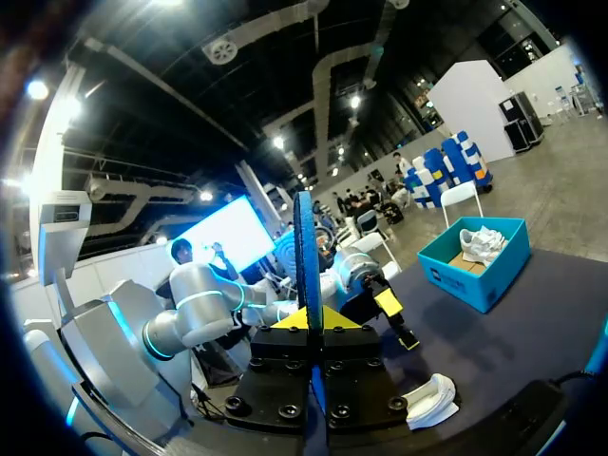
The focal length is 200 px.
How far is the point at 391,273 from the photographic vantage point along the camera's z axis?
5.914 ft

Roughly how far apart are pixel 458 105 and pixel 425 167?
2.227m

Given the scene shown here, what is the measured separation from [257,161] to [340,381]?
667.4 centimetres

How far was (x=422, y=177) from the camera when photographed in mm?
3900

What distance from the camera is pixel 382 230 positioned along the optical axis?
487.8 centimetres

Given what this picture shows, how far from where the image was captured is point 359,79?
4.572 m

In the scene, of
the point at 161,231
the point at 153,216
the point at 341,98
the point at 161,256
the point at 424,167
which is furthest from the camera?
the point at 341,98

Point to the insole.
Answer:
(306, 256)

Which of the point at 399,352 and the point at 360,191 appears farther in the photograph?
the point at 360,191

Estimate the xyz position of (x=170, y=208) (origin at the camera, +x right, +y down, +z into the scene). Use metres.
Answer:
(-4.293, -0.736, 4.679)

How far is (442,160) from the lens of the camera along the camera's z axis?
11.194 feet

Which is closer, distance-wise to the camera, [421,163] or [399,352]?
[399,352]

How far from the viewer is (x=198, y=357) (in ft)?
7.017

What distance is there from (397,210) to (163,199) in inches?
248.32

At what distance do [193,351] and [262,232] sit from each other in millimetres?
2195

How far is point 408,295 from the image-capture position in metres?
0.753

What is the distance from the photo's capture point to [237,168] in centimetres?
552.3

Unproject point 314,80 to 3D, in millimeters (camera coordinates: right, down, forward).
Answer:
(-60, -3937, 4033)

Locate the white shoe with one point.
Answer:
(432, 399)
